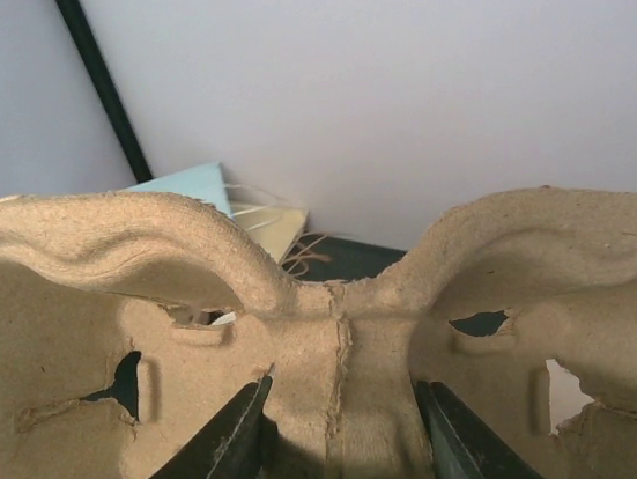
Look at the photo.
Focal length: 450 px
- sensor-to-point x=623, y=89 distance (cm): 52.8
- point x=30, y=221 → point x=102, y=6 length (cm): 85.5
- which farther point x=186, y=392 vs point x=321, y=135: point x=321, y=135
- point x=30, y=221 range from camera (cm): 7.7
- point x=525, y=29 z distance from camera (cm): 53.0
